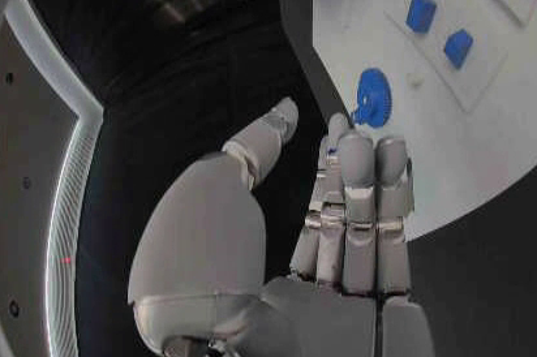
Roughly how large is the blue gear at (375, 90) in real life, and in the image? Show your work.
Actual span ~ 6.0 cm
Endpoints: (369, 126), (379, 69)
Span in the image = sqrt((379 - 369)**2 + (126 - 69)**2) = 58 px
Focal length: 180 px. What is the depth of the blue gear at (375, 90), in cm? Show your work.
Distance = focal length * actual span / span in the image = 180 * 6.0 / 58 = 18.6 cm
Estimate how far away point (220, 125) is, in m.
0.888
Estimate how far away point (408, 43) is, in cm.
11.9
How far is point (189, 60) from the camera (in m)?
1.189
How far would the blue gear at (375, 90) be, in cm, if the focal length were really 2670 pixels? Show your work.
Distance = focal length * actual span / span in the image = 2670 * 6.0 / 58 = 276.2 cm
